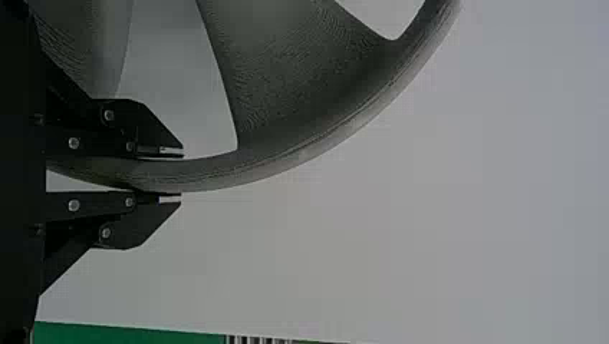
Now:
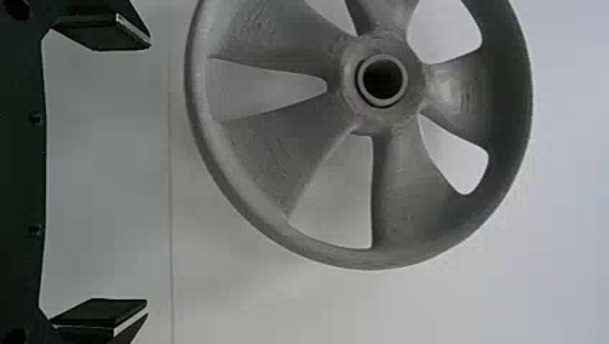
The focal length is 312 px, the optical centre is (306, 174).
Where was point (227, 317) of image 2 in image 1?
hidden
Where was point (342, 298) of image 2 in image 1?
[212, 229]
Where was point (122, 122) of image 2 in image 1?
out of view
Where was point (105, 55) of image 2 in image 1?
out of view
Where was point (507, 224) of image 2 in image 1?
[454, 158]
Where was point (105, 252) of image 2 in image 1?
out of view
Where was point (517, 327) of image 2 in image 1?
[446, 298]
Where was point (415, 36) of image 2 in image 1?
out of view
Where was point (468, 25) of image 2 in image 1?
out of view
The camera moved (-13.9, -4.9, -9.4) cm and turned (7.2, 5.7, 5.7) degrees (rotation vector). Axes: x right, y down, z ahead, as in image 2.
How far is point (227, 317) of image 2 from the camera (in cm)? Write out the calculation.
In image 1: hidden, so can't triangulate
Depth by eye ~ 33.2 cm
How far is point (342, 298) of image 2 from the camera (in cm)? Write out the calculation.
In image 1: (212, 229)
Lens distortion: small
Without the rotation = (212, 229) rotated by (-7.2, -5.7, -5.7) degrees = (182, 285)
Parallax in x = 182 - 342 = -160 px
Pixels from centre = 182 - 306 = -124 px
Depth = (focal length * move right - pixels from centre * move ahead) / parallax = (312 * (-13.9) - (-124) * (-9.4)) / (-160) = (-4336.8 - 1165.6) / (-160) = -5502.4 / (-160) = 34.4 cm
